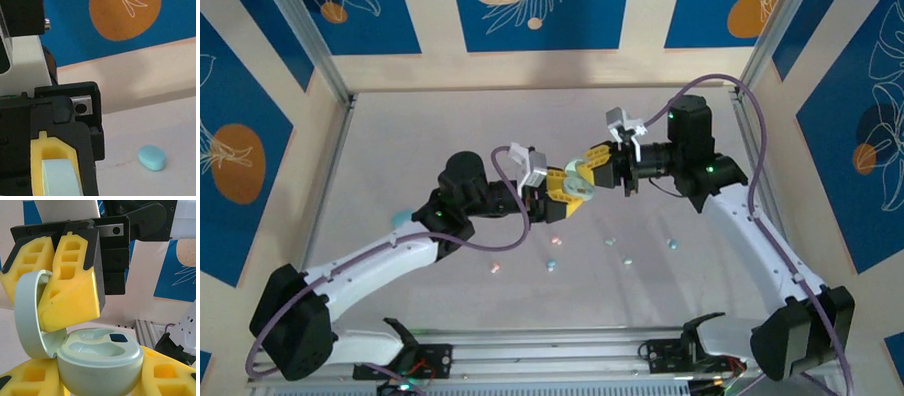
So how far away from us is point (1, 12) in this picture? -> around 118mm
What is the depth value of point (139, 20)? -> around 742mm
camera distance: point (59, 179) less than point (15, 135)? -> yes
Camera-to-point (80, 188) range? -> around 75mm
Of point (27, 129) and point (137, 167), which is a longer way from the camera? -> point (137, 167)
